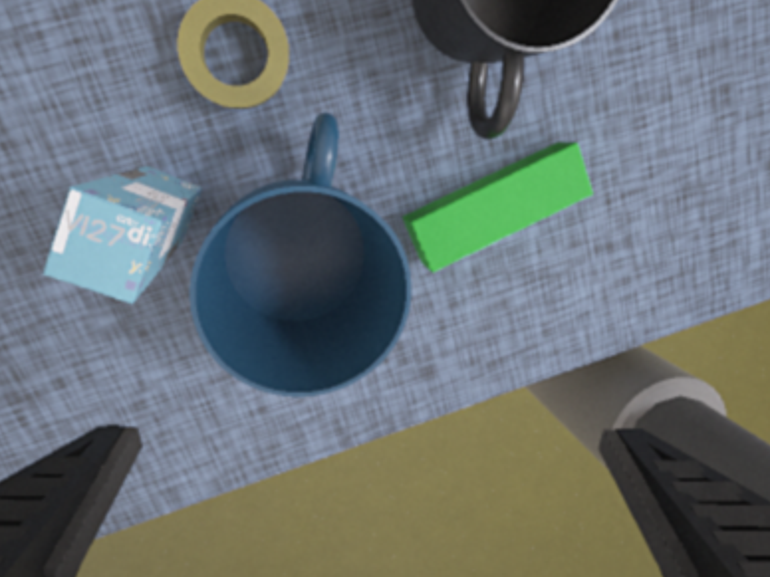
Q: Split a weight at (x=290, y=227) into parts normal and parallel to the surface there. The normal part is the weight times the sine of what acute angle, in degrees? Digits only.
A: 90
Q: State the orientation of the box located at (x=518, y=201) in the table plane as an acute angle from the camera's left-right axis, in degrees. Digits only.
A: 24
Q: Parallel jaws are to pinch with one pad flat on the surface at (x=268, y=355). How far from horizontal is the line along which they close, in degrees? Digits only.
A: 3
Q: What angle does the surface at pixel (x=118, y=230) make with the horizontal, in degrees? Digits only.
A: 0
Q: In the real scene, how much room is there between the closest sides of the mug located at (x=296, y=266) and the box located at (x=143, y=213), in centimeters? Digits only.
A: 1.3
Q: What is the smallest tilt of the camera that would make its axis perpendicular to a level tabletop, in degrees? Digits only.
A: 20
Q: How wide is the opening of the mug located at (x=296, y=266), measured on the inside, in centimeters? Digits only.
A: 8.9
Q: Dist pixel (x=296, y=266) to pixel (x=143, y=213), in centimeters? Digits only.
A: 12.8
